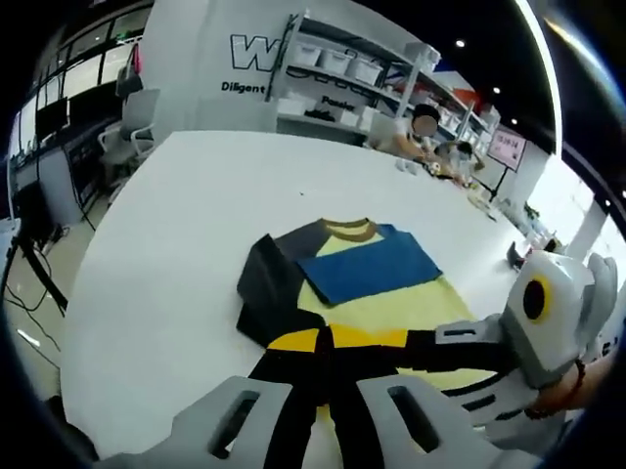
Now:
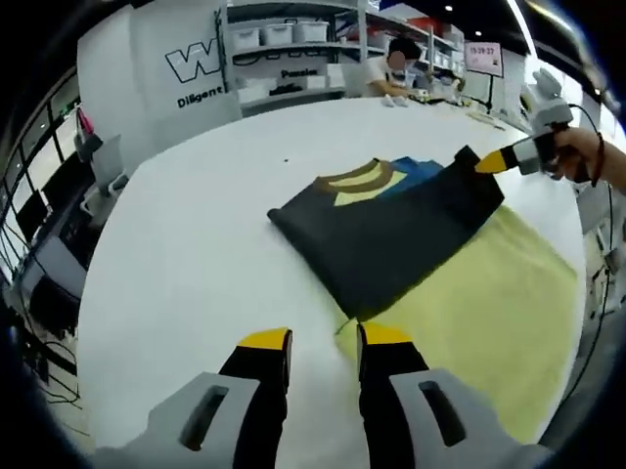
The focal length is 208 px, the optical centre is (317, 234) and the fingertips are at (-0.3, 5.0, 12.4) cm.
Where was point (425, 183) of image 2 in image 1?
[395, 248]
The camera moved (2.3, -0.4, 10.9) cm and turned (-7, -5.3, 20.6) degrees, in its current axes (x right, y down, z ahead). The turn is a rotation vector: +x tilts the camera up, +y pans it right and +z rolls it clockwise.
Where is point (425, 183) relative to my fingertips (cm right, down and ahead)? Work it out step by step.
Match in image 1: (395, 248)
Lens distortion: too large to triangulate
Estimated depth ≈ 26.4 cm
Right of the camera ≈ 15.6 cm
Down from the camera ≈ -7.4 cm
Offset = (right, down, depth) − fingertips = (15.6, -7.4, 26.4) − (-0.3, 5.0, 12.4) = (15.9, -12.4, 14.0) cm
Between the fingers? no
